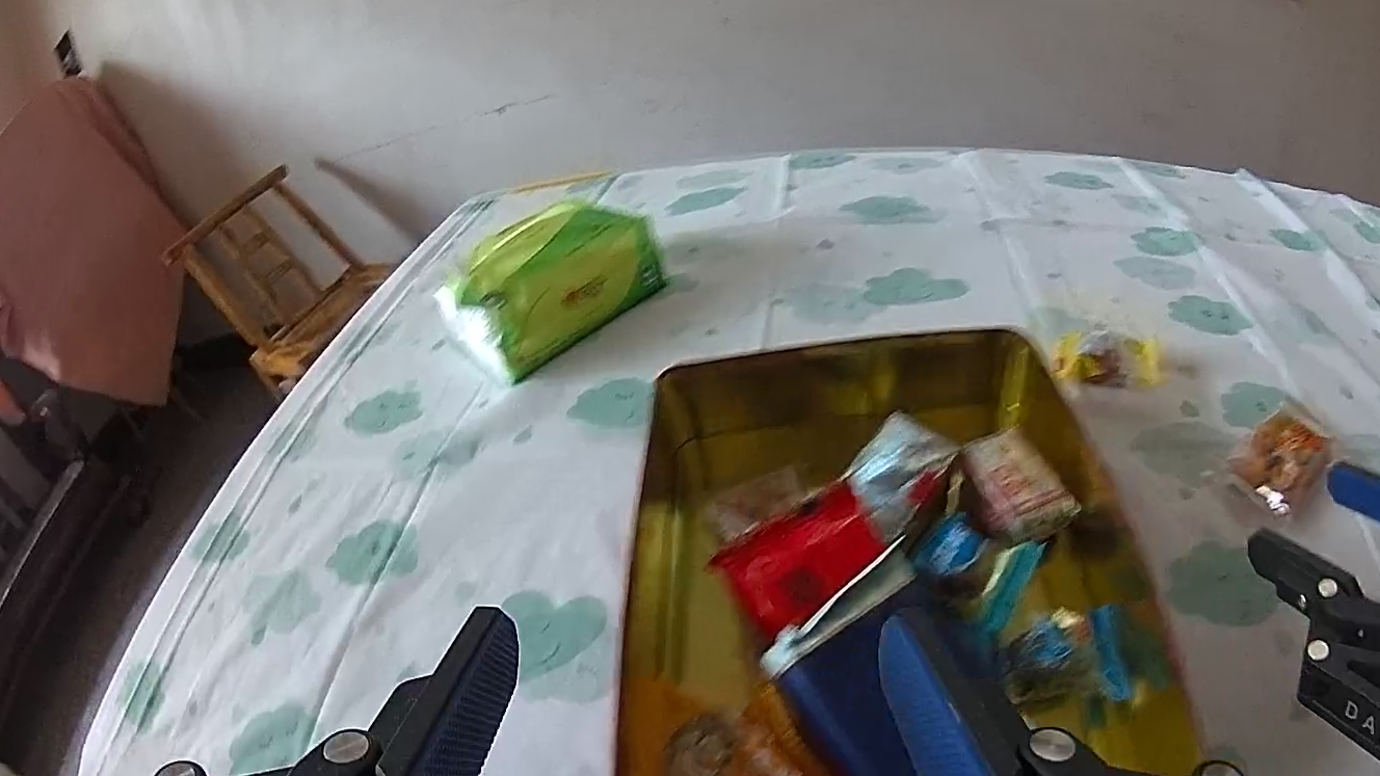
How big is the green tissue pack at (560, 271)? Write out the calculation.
Physical span ≈ 14.5 cm
Opposite edges: (458, 338), (644, 218)
Span in pixels = sqrt((644 - 458)^2 + (338 - 218)^2) = 221 px
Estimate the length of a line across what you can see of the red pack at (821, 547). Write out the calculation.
Physical span ≈ 5.5 cm
Opposite edges: (739, 601), (866, 518)
Span in pixels = sqrt((866 - 739)^2 + (601 - 518)^2) = 152 px
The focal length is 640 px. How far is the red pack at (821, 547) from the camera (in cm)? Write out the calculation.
Depth = focal length * physical span / span in pixels = 640 * 5.5 / 152 = 23.2 cm
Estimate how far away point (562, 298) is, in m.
0.383
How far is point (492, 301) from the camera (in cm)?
37.3
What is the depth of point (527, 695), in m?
0.241
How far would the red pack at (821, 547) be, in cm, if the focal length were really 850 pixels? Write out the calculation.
Depth = focal length * physical span / span in pixels = 850 * 5.5 / 152 = 30.8 cm
